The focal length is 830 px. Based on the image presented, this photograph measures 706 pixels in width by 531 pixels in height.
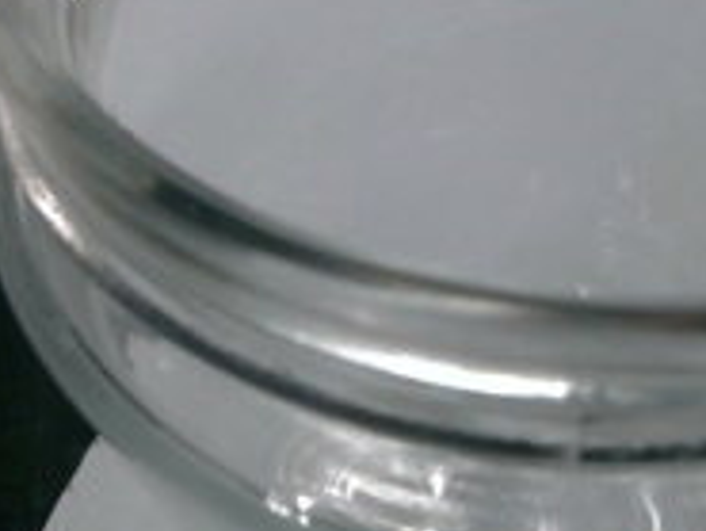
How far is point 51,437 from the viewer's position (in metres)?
0.088

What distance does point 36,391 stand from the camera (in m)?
0.085

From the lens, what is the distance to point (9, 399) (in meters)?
0.082

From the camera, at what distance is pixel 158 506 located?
0.618ft

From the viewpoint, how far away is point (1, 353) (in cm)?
8.1
